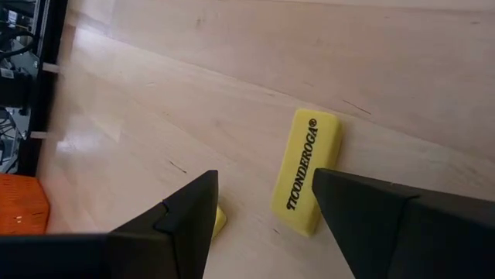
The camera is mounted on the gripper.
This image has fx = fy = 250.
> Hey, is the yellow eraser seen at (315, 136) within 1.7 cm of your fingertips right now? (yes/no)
no
